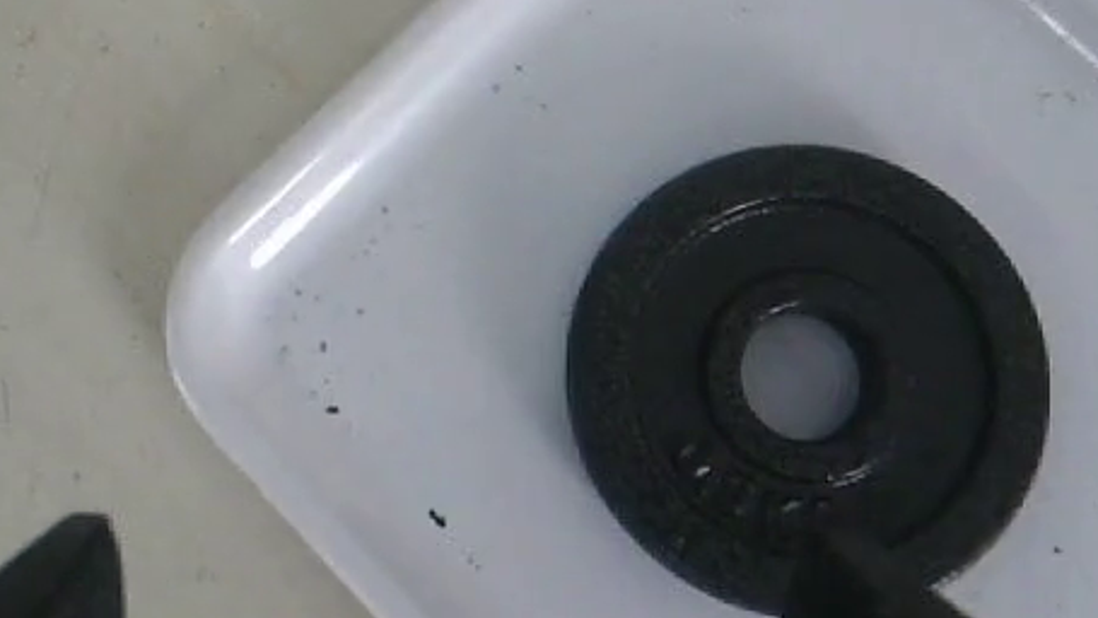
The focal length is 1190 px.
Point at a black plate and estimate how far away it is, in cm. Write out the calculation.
Position in the image: (807, 377)
Edge pixels: (573, 415), (1037, 328)
Apparent size = sqrt((1037 - 573)^2 + (415 - 328)^2) = 472 px
Actual size: about 9.1 cm
Depth = focal length * actual size / apparent size = 1190 * 9.1 / 472 = 22.9 cm
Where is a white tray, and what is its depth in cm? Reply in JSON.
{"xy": [430, 310], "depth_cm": 24.8}
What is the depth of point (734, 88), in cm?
25.3
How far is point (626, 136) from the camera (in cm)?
25.2
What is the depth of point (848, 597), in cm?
10.2
